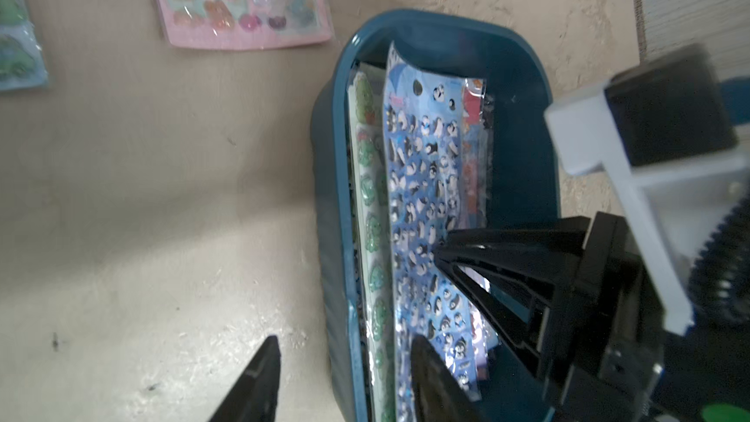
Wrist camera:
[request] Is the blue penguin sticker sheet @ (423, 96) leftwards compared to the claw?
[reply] Nope
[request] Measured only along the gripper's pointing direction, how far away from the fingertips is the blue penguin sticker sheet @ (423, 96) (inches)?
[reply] 4.9 in
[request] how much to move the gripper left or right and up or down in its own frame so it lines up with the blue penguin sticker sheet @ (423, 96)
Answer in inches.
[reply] Right by 1.9 in, up by 2.0 in
